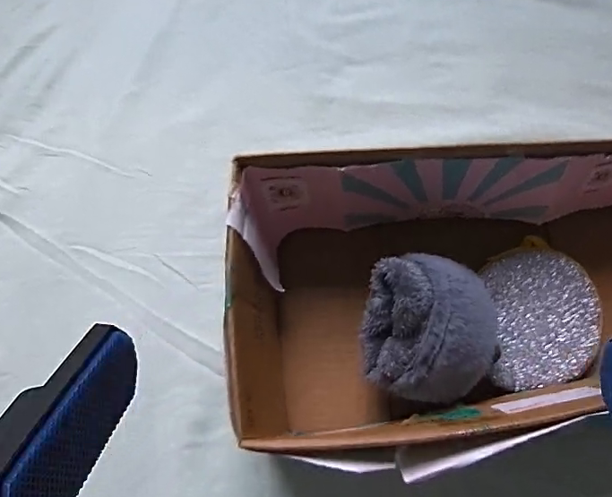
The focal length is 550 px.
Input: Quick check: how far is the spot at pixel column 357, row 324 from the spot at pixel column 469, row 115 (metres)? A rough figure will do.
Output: My estimate is 0.20 metres.
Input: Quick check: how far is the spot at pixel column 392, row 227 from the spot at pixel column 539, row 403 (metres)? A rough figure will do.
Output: My estimate is 0.17 metres.
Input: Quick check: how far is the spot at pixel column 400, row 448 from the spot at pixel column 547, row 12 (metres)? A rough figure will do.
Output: My estimate is 0.42 metres.
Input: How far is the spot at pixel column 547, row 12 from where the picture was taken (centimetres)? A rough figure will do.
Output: Its depth is about 46 centimetres.
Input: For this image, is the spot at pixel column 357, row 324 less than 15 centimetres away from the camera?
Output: Nope
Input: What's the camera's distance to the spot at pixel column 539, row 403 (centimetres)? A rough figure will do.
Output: 29 centimetres, roughly.
